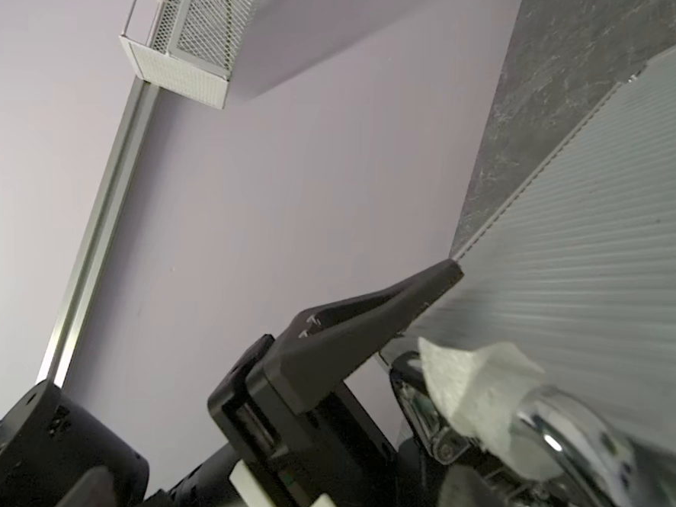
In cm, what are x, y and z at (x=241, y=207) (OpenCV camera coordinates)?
(-11.6, -5.2, 59.5)

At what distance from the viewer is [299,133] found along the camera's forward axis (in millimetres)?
602

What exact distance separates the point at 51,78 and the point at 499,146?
501 millimetres

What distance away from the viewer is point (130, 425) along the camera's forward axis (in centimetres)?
58.7

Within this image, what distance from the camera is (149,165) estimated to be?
0.57 m

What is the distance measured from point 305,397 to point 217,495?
0.171 ft

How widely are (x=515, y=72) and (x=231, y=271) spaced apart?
14.60 inches

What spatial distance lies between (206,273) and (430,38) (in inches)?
14.78

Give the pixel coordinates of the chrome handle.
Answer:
(571,437)

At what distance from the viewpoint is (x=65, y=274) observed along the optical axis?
1.830 ft

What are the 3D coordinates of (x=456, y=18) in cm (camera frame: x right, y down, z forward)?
(14.0, -26.7, 62.4)

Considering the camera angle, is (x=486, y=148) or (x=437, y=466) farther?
(x=486, y=148)

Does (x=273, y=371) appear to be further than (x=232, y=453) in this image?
No

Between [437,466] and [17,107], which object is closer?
[437,466]

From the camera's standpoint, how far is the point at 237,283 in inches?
23.61

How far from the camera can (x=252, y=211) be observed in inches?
23.54

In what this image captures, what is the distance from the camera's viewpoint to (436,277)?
211 millimetres

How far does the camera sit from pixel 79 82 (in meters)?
0.55
